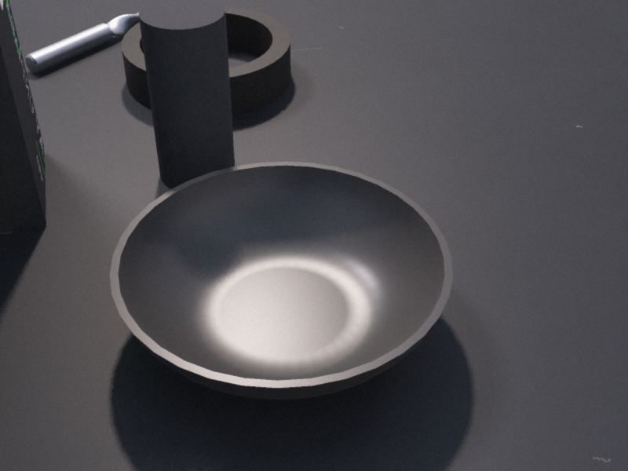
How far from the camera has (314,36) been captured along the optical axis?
519 mm

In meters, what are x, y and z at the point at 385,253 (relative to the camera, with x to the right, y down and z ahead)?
(0.029, 0.008, 0.331)

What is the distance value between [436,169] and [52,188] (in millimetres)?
189

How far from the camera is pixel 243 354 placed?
0.298m

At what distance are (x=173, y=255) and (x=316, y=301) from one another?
0.061 meters

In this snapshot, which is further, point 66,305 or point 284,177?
point 284,177

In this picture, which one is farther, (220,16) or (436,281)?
(220,16)

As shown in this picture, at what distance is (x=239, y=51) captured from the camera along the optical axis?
1.644ft

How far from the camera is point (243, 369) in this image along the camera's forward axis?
11.52 inches

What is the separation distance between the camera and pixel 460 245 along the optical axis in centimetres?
35.6

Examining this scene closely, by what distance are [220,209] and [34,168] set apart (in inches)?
3.40

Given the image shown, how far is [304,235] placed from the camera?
1.138ft

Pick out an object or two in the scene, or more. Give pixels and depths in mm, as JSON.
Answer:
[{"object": "bowl", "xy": [281, 279], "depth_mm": 331}]

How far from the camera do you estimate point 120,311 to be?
276 millimetres

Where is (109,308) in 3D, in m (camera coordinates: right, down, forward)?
(-0.083, 0.029, 0.322)

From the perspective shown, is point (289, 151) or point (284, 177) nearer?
point (284, 177)

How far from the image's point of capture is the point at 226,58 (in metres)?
0.355

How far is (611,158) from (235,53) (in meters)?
0.232
